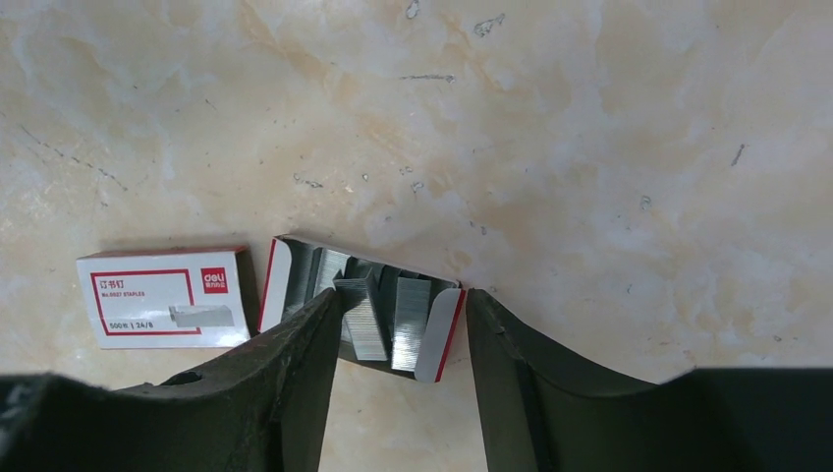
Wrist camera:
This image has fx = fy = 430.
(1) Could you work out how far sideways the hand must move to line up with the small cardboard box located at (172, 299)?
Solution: For the small cardboard box located at (172, 299): 9.0 cm left.
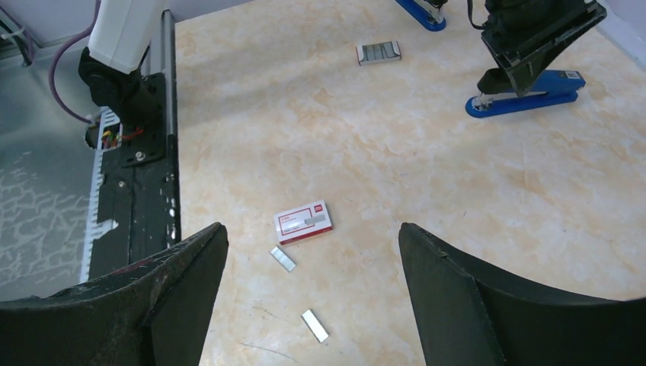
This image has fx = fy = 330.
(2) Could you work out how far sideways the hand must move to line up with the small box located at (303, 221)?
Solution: For the small box located at (303, 221): 2.0 cm left.
